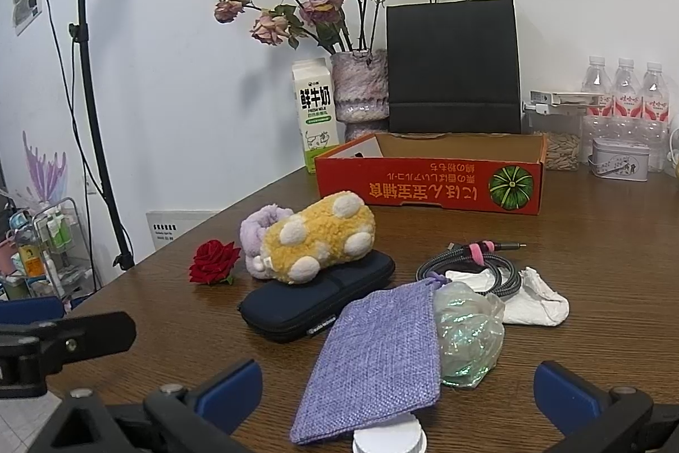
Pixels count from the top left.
* **length estimate for the yellow plush toy at [334, 231]:** 9.9cm.
* **nearer item, the yellow plush toy at [334, 231] vs the milk carton:** The yellow plush toy.
* **nearer the camera, the white cloth or the red cardboard box:** The white cloth.
* **gripper opening for the yellow plush toy at [334, 231]:** 5.1cm.
